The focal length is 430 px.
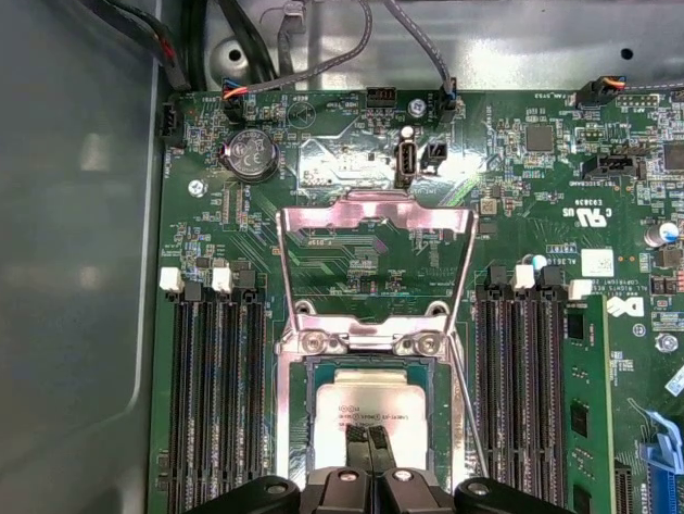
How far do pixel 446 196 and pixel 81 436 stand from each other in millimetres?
160

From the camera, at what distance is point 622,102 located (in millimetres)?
183

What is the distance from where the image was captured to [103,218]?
148 millimetres

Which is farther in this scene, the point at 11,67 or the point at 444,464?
the point at 444,464

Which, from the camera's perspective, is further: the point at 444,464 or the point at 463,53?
the point at 463,53

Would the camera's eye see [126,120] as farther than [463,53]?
No

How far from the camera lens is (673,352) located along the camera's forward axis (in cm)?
17.1

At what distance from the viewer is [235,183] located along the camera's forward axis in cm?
18.5

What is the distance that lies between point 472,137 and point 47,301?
166 mm

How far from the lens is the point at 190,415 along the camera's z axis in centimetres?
17.3

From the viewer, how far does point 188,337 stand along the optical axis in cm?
17.5

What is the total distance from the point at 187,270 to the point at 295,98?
88 mm

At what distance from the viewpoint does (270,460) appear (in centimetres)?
17.1

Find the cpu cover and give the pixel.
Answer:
(375,217)

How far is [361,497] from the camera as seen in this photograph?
0.096m

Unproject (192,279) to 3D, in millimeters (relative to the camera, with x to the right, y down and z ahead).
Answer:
(-63, 10, 181)

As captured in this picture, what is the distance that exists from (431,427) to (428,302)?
0.163 feet

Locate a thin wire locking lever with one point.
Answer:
(464, 399)

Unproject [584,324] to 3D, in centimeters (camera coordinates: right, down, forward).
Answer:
(8.8, 2.4, 15.4)
